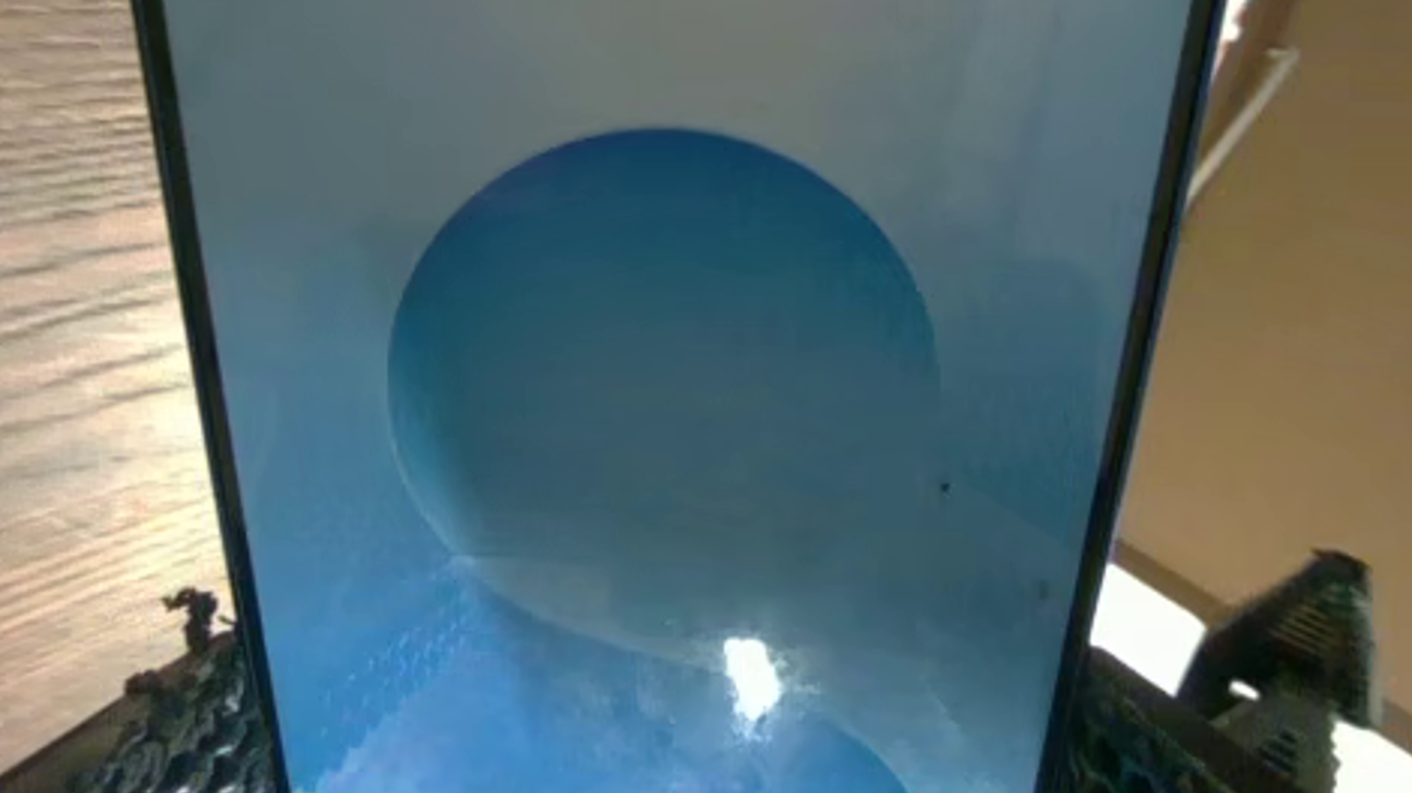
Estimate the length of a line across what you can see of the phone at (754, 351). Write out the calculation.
Actual span ≈ 7.8 cm
Opposite edges: (193, 351), (1149, 351)
Apparent span = 1149 - 193 = 956 px
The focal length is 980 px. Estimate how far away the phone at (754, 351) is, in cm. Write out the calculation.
Depth = focal length × actual span / apparent span = 980 × 7.8 / 956 = 8.0 cm
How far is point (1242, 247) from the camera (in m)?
0.778
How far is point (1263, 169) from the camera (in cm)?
76.0
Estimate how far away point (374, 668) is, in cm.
8.8
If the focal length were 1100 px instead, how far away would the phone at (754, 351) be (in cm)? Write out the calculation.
Depth = focal length × actual span / apparent span = 1100 × 7.8 / 956 = 9.0 cm
